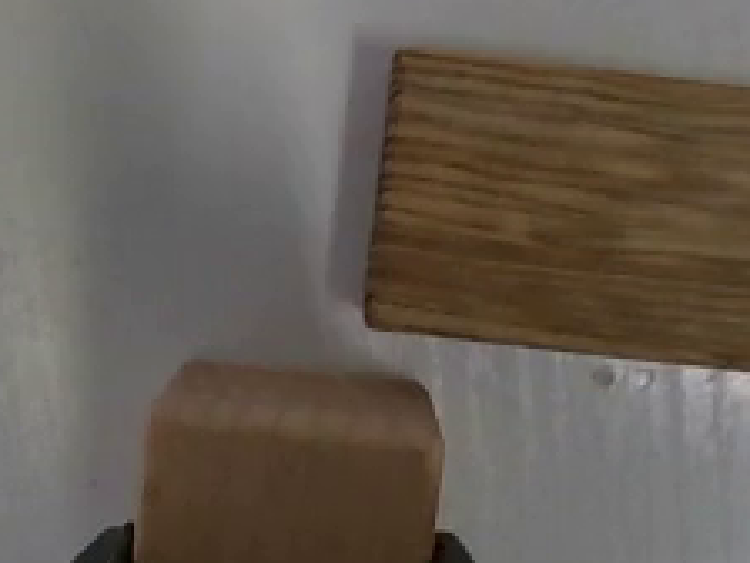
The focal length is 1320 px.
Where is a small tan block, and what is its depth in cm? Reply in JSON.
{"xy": [289, 480], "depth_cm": 13.2}
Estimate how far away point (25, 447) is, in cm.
15.8
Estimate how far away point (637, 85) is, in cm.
13.5
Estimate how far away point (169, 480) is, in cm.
13.2
